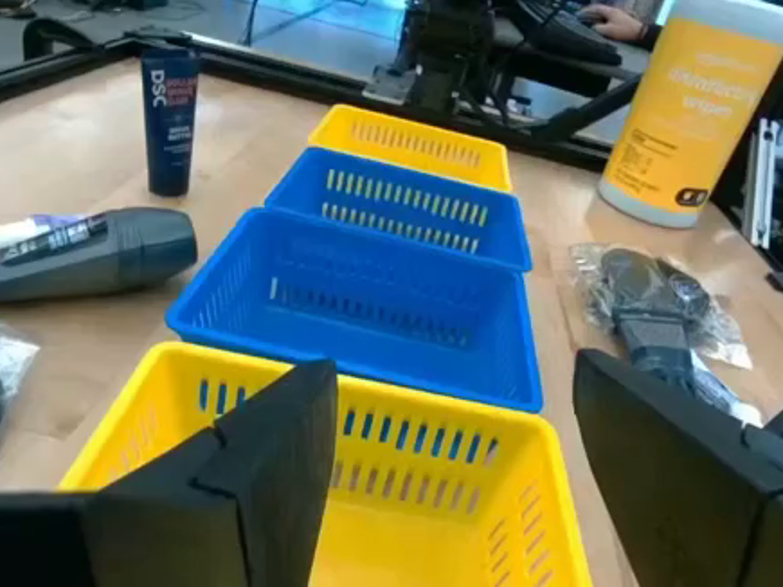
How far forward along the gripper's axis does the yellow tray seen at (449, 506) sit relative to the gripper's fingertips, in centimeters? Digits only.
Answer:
8.5
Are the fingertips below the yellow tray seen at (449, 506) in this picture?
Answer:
Nope
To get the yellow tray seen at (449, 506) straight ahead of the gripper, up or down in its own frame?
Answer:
down
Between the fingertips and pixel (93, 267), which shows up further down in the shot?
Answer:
The fingertips
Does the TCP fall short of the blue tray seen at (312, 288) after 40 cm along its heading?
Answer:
Nope
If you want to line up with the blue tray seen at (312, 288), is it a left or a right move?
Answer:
left
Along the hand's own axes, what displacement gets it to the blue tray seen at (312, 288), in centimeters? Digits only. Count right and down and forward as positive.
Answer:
[-5.9, 6.7, 20.6]
